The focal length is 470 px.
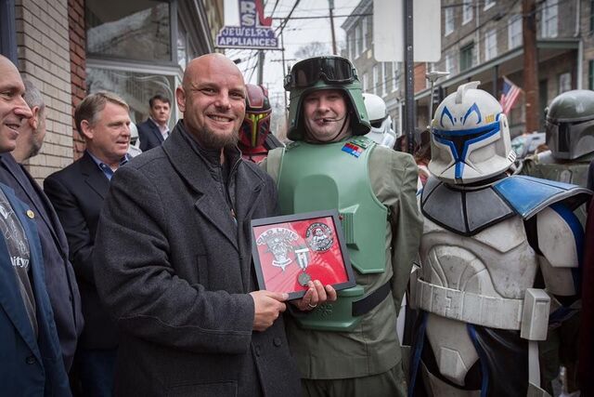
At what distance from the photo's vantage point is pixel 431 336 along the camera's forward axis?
2.40 meters

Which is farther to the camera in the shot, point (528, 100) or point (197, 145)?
point (528, 100)

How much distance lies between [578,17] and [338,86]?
1911 centimetres

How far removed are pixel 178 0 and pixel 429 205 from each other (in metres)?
6.88

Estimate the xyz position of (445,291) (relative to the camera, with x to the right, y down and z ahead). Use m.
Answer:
(0.73, 0.45, 2.29)

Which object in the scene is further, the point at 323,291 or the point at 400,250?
the point at 400,250

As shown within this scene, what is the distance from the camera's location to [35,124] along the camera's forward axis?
2268mm

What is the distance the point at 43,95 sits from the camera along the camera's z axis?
374 centimetres

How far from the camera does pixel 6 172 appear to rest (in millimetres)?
1940

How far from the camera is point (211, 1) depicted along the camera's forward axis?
16.2 m

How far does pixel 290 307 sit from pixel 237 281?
475 mm

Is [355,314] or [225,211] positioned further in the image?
[355,314]

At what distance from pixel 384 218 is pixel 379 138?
304 centimetres

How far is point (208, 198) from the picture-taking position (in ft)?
5.67

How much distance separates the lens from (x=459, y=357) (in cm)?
227

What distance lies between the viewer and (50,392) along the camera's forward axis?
173 cm

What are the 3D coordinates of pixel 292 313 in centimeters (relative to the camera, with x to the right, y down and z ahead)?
(-2, 52, 212)

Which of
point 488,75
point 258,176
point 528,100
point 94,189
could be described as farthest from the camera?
point 488,75

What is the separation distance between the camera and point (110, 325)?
101 inches

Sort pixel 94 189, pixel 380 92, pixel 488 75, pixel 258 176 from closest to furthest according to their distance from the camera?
pixel 258 176 < pixel 94 189 < pixel 488 75 < pixel 380 92

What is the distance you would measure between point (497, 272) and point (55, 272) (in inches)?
77.7

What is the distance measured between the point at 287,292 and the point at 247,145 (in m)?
2.21

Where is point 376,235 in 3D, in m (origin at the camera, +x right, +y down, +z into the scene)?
(0.36, 0.17, 2.14)
